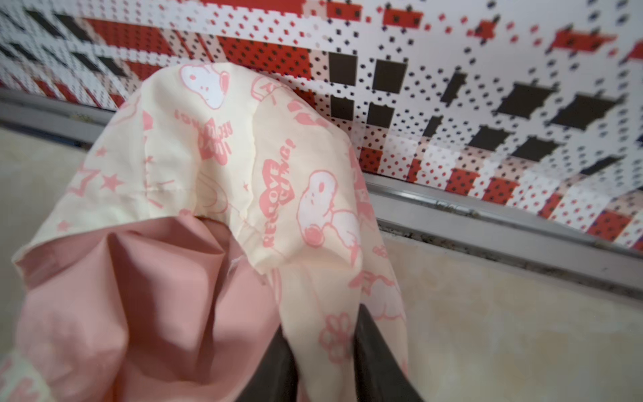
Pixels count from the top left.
From the lens, pixel (x=561, y=214) is about 180 mm away.
From pixel (x=554, y=20) to pixel (x=248, y=205) it is 176 mm.
Looking through the camera, pixel (x=248, y=205) is about 147 mm away.
Of the two, pixel (x=576, y=227) and pixel (x=554, y=20), the one nearest the camera is pixel (x=554, y=20).
